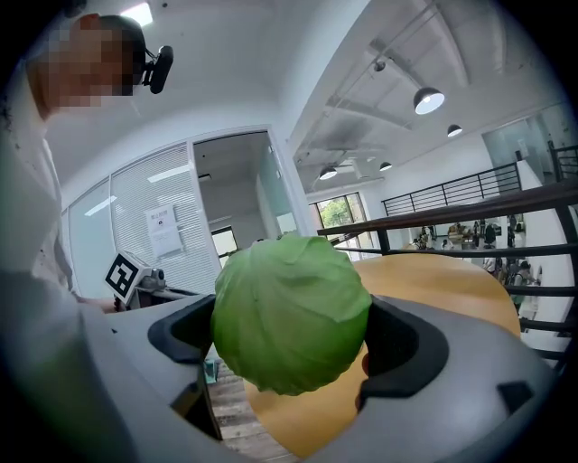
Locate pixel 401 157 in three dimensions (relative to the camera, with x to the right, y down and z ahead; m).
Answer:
(4.849, -2.977, 4.406)

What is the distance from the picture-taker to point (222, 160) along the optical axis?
123.62 inches

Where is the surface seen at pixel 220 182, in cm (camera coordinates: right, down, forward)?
(-216.5, -147.9, 404.5)

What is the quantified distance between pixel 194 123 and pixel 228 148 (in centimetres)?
176.6

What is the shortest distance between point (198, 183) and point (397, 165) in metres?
7.176

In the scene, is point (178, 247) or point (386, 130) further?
point (386, 130)

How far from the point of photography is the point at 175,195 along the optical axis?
1.122m

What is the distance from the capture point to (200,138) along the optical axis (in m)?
1.221

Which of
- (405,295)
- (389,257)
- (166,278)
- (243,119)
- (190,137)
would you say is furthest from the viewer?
(243,119)

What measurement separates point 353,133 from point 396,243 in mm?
5008

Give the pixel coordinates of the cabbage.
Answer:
[292, 311]

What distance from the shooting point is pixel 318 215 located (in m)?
5.704

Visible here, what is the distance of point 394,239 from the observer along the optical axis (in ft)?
17.338

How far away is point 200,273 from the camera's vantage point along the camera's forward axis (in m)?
1.158

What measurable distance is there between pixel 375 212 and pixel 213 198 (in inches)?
277.67

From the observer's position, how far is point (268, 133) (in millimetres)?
1475

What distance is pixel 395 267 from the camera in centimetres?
60.9

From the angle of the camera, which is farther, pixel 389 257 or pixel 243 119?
pixel 243 119
